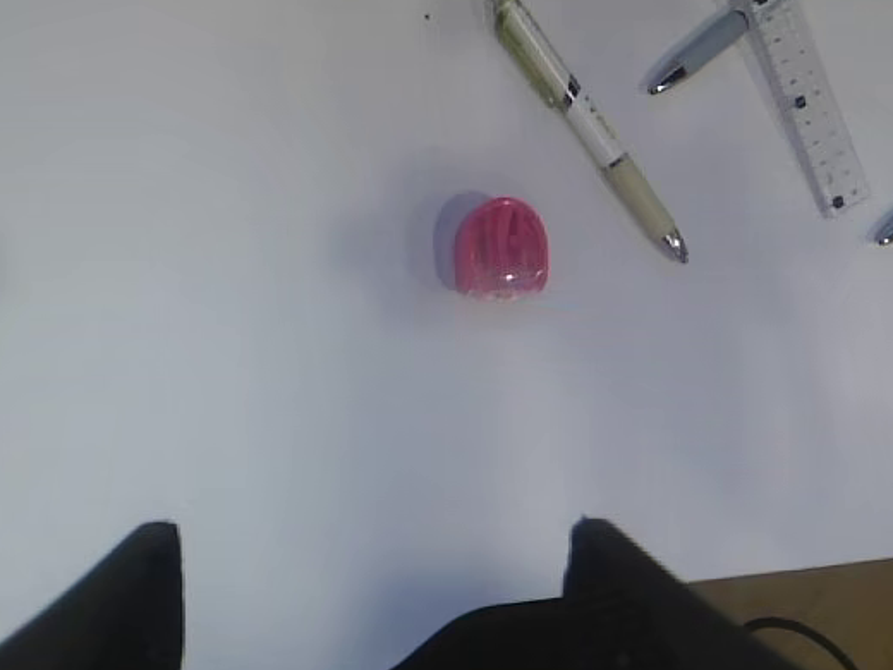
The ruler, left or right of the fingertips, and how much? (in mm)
Right by 188 mm
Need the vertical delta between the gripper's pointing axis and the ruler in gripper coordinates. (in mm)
Up by 67 mm
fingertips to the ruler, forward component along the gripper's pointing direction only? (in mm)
313 mm
